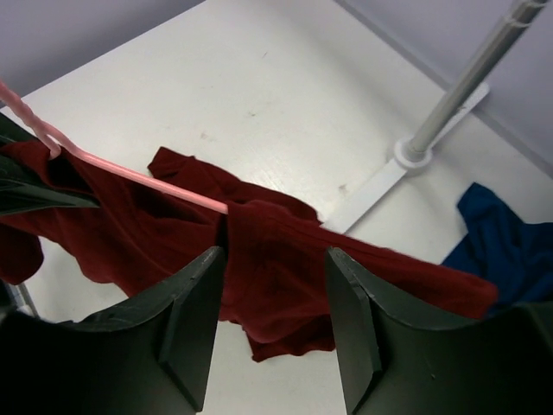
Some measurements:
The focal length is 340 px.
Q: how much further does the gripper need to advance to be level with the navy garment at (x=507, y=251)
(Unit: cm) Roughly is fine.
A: roughly 17cm
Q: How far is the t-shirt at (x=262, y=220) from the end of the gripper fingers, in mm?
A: roughly 27mm
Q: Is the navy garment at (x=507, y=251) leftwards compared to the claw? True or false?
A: false
